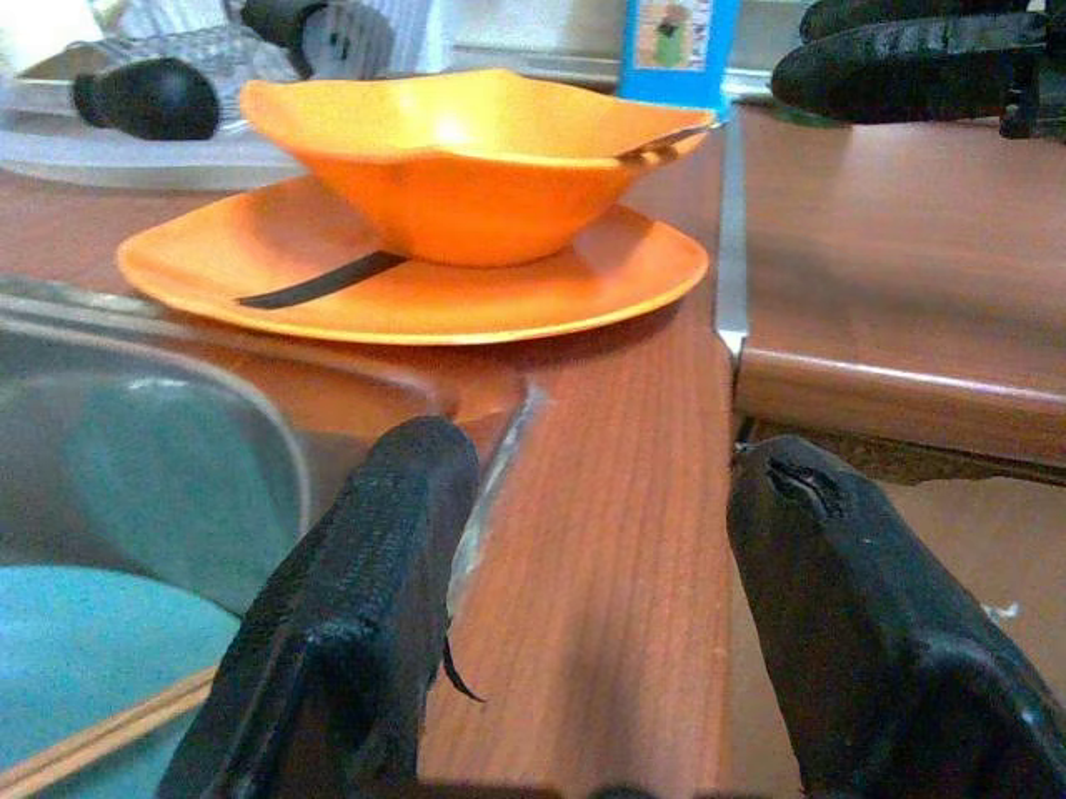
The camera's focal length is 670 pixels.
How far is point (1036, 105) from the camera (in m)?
0.197
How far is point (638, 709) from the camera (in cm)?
13.8
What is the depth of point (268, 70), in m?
0.502
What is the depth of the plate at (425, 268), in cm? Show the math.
Actual size ≈ 22.1 cm
Endpoints: (123, 241), (687, 292)
Size in pixels = √((687 − 123)² + (292 − 241)²) = 566 px
Distance = focal length × actual size / size in pixels = 670 × 22.1 / 566 = 26.2 cm
